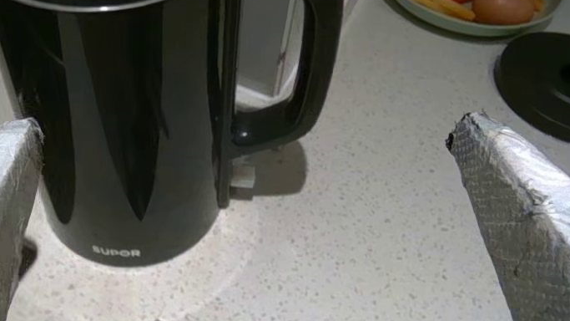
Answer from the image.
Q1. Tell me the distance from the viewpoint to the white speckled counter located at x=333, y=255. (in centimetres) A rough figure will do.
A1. 41 centimetres

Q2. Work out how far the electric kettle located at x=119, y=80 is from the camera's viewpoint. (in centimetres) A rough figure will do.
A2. 25 centimetres

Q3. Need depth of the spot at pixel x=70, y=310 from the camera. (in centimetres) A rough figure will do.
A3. 35 centimetres

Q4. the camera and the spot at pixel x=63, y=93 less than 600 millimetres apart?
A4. yes

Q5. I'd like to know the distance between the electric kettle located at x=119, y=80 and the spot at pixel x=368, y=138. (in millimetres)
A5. 281 millimetres

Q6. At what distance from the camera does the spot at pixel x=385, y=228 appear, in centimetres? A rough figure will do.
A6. 43 centimetres

